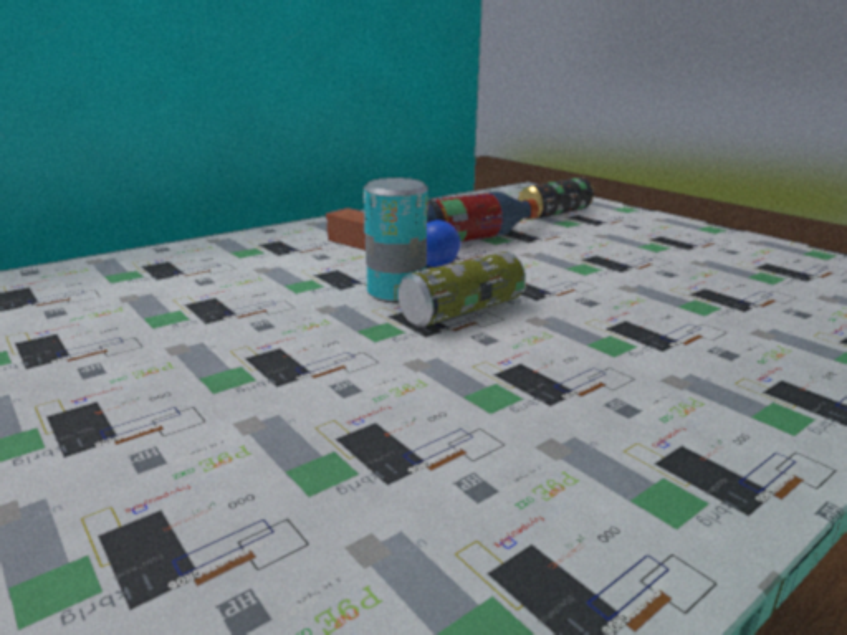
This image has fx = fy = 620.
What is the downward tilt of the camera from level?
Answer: 24°
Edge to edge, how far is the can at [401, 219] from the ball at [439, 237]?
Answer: 4.6 cm
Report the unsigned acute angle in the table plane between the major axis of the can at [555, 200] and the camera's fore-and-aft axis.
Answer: 52°
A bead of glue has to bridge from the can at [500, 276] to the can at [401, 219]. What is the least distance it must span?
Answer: 2.2 cm
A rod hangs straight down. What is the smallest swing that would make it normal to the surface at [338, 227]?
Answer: 89°
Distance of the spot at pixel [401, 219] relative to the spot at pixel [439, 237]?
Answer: 12.3 cm
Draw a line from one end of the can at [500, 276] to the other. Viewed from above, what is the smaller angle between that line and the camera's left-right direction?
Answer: 37°
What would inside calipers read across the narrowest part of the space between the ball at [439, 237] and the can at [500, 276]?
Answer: 7.6 cm
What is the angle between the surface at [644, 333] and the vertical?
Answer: 90°
